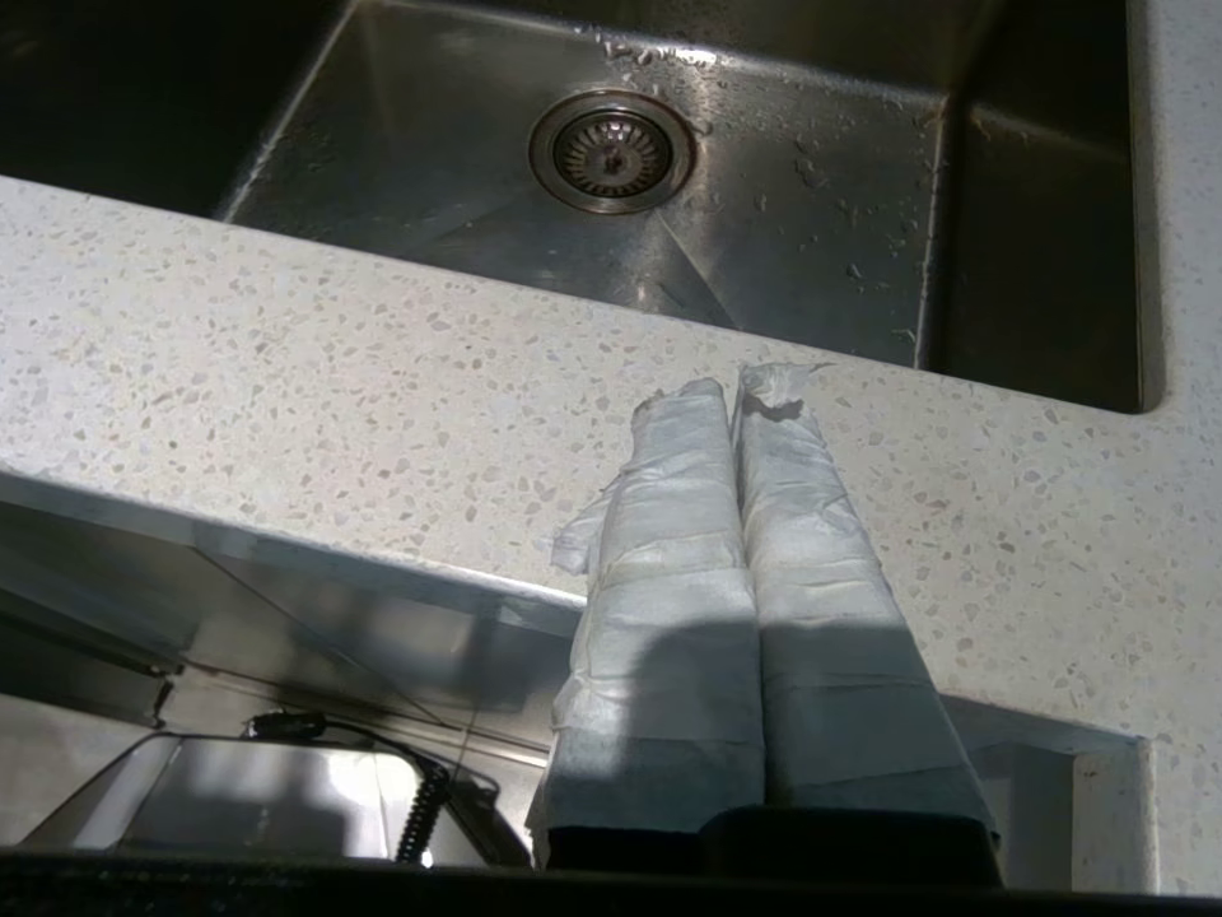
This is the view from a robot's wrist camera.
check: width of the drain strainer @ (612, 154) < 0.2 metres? Yes.
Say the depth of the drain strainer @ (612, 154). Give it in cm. 59.3 centimetres.
